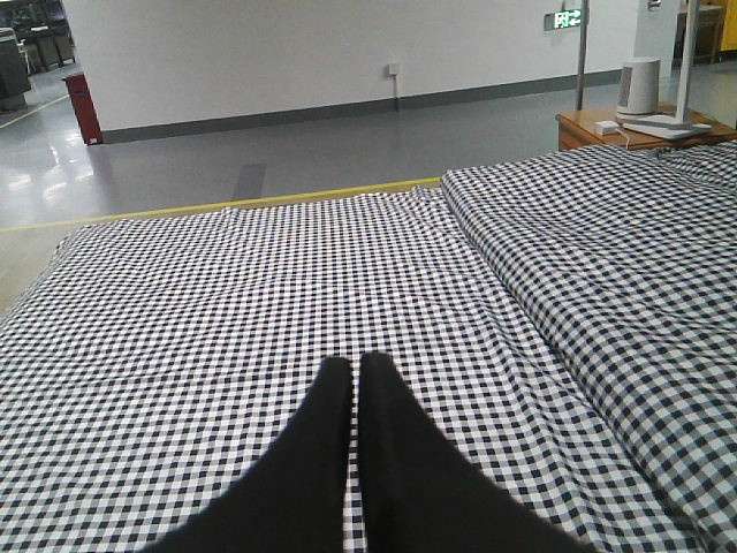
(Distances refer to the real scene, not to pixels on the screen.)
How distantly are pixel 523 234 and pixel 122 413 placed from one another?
29.23 inches

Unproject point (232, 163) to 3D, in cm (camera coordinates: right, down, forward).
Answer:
(-82.6, -60.2, 384.6)

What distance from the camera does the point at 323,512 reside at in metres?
0.065

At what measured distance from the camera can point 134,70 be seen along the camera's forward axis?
4.437 meters

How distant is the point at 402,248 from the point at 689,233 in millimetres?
522

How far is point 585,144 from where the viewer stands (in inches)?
74.37

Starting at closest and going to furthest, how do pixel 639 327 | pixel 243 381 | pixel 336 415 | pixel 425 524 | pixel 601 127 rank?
pixel 425 524
pixel 336 415
pixel 639 327
pixel 243 381
pixel 601 127

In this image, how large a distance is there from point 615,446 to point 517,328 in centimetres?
26.2

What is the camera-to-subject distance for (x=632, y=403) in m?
0.657

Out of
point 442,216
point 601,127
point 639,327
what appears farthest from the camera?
point 601,127

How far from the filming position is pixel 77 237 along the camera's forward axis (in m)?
1.485

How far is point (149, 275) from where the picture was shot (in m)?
1.233

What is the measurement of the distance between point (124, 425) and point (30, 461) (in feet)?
0.396

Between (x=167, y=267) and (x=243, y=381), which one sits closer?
(x=243, y=381)

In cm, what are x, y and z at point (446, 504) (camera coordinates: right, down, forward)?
(1.1, 2.9, 6.7)

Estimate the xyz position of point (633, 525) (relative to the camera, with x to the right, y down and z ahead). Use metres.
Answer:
(0.281, 0.276, 0.579)

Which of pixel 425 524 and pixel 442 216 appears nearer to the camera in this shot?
pixel 425 524

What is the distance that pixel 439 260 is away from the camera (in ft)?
3.749

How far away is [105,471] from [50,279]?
2.281 ft

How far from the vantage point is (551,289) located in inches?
34.84

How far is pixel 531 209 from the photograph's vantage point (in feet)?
3.909

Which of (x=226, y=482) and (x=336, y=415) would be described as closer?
(x=336, y=415)

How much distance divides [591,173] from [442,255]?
402mm
